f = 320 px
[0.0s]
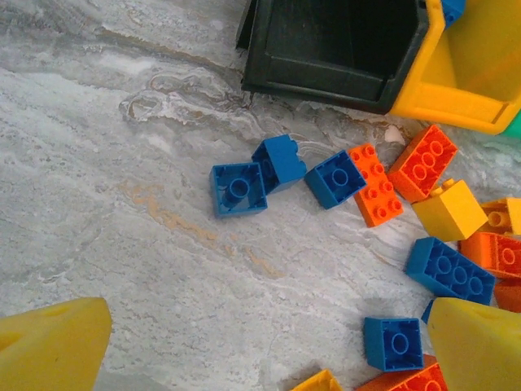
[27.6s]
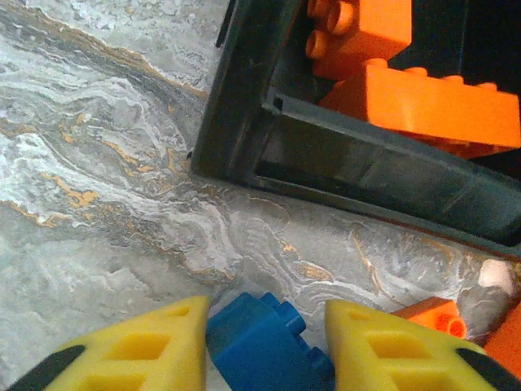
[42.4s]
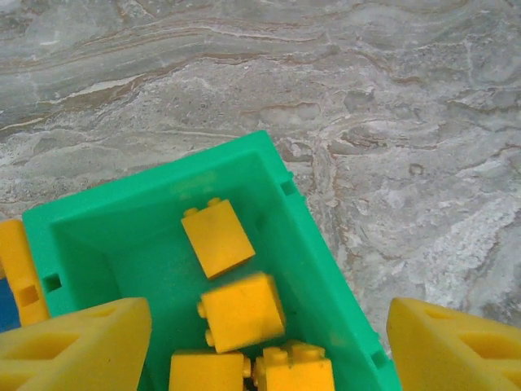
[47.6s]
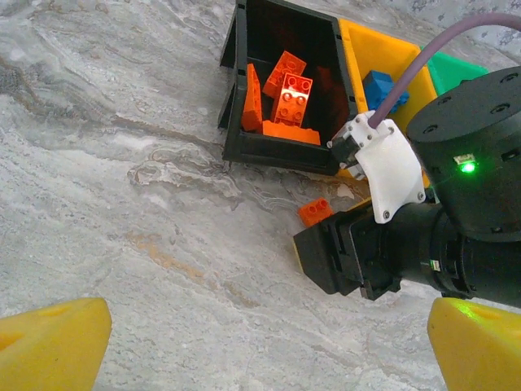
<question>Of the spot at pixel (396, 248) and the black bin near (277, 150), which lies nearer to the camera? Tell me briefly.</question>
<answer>The spot at pixel (396, 248) is closer to the camera.</answer>
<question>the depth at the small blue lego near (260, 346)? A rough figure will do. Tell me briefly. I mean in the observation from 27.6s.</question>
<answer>Looks like 8 cm.</answer>
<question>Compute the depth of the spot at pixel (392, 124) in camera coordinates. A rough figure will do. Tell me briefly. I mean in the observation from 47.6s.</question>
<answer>Around 23 cm.</answer>
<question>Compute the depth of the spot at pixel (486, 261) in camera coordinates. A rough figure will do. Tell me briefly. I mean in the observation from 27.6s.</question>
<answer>The camera is 15 cm from the spot at pixel (486, 261).</answer>
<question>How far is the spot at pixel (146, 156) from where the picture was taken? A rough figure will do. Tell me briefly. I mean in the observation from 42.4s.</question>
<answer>24 cm, roughly.</answer>
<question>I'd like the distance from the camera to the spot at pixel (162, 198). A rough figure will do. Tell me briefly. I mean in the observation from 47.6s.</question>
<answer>Approximately 29 cm.</answer>
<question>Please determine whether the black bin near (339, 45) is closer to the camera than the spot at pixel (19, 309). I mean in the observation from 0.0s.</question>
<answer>Nope</answer>
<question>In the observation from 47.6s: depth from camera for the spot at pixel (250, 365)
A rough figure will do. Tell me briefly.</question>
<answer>The camera is 25 cm from the spot at pixel (250, 365).</answer>
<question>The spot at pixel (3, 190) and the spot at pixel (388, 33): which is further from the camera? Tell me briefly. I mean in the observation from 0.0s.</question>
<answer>the spot at pixel (388, 33)</answer>
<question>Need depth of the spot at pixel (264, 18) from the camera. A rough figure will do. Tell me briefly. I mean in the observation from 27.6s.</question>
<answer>I'd estimate 5 cm.</answer>
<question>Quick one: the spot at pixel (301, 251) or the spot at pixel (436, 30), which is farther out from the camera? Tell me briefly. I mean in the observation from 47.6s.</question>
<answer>The spot at pixel (436, 30) is the more distant one.</answer>
